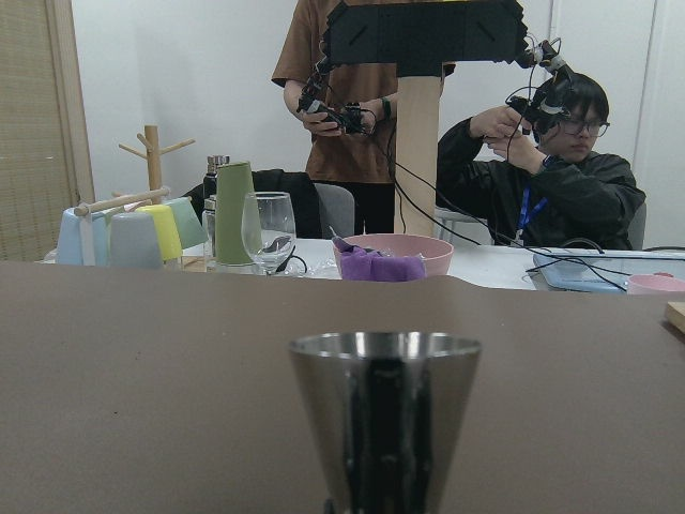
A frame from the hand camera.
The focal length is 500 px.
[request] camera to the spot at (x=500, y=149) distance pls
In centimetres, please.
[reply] Roughly 124.2 centimetres from the viewpoint.
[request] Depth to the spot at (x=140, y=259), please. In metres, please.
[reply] It's roughly 0.727 metres from the lens.
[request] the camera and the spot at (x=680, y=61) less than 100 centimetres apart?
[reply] No.
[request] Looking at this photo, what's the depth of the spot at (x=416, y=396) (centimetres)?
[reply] About 11.3 centimetres from the camera.
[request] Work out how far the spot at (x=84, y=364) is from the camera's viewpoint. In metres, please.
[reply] Close to 0.390 metres.
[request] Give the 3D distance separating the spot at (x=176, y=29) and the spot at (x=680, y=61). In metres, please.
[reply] approx 2.333 metres
